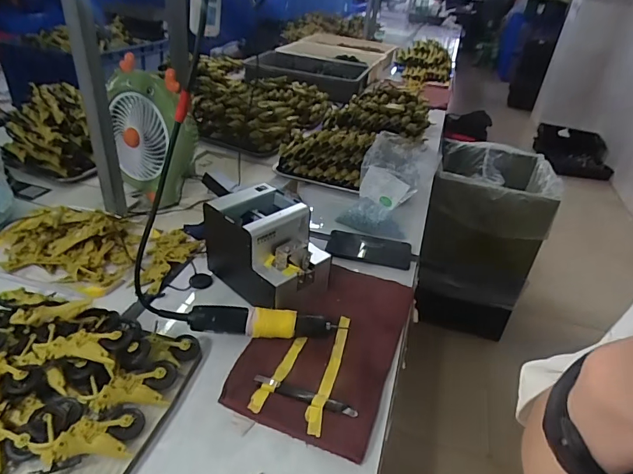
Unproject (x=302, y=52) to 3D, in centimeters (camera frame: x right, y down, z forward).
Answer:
(-6.7, -90.1, 209.1)

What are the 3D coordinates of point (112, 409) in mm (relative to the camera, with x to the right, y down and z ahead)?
(-244, 206, 515)

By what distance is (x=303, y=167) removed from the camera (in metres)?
1.103

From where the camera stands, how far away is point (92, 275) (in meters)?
0.712

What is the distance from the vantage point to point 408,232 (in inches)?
35.92

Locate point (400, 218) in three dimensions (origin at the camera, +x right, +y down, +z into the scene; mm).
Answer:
(183, -40, 936)

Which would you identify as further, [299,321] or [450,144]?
[450,144]

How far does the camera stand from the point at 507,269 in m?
1.561

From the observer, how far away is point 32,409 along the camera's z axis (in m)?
0.503

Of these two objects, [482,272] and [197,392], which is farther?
[482,272]

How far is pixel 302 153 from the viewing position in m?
1.084

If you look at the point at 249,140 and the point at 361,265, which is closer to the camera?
the point at 361,265

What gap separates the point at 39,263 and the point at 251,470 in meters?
0.505

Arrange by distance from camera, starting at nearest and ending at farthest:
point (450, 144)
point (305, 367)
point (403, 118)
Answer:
point (305, 367), point (403, 118), point (450, 144)

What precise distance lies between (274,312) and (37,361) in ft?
0.993

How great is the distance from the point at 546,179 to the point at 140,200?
138.8cm

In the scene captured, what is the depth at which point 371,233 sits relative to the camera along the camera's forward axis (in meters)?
0.911

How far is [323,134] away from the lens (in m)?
1.040

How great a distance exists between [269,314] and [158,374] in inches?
6.63

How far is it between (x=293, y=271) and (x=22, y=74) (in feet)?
4.633

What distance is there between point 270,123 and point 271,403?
0.837 meters

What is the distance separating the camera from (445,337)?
169.8 centimetres

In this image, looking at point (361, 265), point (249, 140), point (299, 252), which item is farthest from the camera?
point (249, 140)
